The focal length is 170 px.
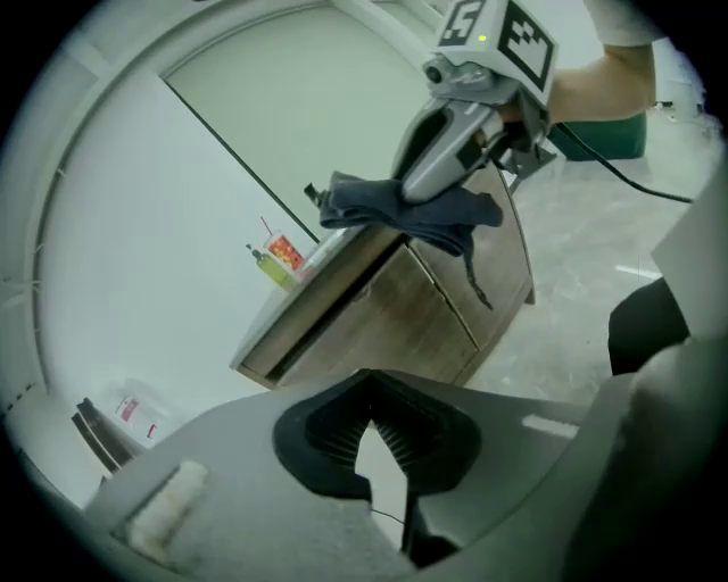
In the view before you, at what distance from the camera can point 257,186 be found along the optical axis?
2.037 feet

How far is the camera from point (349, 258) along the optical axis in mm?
294

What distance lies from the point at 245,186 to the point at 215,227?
226mm

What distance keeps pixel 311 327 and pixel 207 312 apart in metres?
0.77

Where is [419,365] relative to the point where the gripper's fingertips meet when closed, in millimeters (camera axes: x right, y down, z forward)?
(138, 158, 319)

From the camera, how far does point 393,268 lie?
332 mm

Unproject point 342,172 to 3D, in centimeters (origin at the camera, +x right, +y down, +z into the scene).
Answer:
(-13.1, -69.1, 91.1)

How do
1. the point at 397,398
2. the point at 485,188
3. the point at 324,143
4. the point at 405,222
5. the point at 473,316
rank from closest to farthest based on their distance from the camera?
the point at 397,398, the point at 405,222, the point at 485,188, the point at 473,316, the point at 324,143

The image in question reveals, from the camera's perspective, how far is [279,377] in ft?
0.98

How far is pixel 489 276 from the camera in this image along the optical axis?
442mm

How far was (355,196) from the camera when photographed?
112 millimetres

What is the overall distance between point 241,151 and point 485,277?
4.266ft

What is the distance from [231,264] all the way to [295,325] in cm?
63.7

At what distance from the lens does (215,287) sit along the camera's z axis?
0.66 m

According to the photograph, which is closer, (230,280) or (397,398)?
(397,398)

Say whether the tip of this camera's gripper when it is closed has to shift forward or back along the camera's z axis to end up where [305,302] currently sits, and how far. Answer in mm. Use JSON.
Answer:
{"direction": "forward", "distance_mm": 176}

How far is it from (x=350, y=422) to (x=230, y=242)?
2.827 feet

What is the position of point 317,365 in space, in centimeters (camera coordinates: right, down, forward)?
(-9.5, 15.9, 32.4)

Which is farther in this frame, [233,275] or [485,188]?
[233,275]

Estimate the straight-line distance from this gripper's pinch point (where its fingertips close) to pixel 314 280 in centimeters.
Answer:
20.7

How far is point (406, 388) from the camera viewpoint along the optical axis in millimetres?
77

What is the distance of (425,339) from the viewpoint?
1.353 feet

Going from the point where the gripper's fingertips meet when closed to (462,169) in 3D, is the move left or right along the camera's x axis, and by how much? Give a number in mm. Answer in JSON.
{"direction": "right", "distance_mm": 63}

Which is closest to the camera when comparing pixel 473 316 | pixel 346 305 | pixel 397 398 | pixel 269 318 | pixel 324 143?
pixel 397 398

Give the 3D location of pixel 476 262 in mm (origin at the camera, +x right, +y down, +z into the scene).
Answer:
(294, -67, 406)

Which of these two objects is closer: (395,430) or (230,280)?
(395,430)

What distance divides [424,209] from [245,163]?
112.7cm
